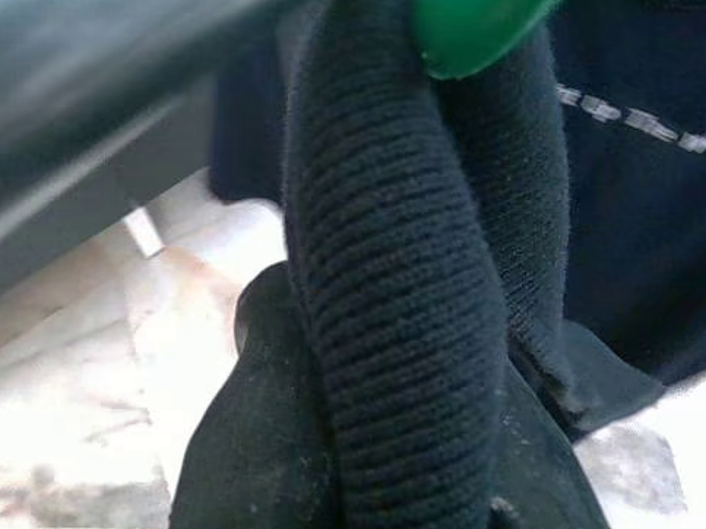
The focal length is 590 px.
Find the ribbed black collar and give the pixel.
(405, 357)
